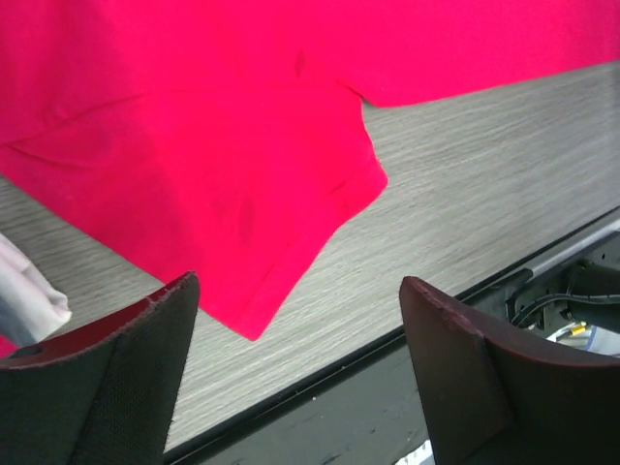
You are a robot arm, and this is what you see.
between the point at (390, 395) and the point at (137, 74) which is further from camera
Options: the point at (390, 395) | the point at (137, 74)
Answer: the point at (390, 395)
Is the point at (215, 406) set back farther from the camera than the point at (546, 211)?
Options: No | Yes
Answer: No
Which one is more distant from the lens: the point at (251, 375) or the point at (602, 125)?
Options: the point at (602, 125) | the point at (251, 375)
Answer: the point at (602, 125)
Say the depth of the point at (346, 327).
Options: 22.1 inches | 11.6 inches
Answer: 11.6 inches
